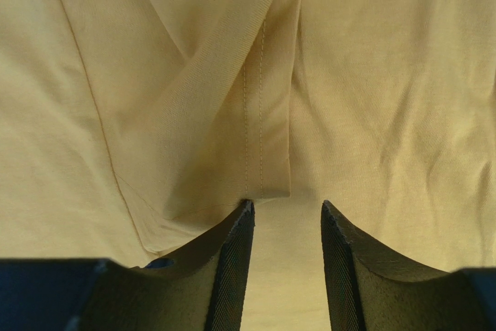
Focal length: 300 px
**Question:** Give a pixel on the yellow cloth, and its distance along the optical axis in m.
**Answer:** (404, 124), 0.145 m

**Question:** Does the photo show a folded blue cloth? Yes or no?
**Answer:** no

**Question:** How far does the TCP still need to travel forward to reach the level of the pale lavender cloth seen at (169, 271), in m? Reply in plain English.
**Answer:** The camera can't see the pale lavender cloth from here.

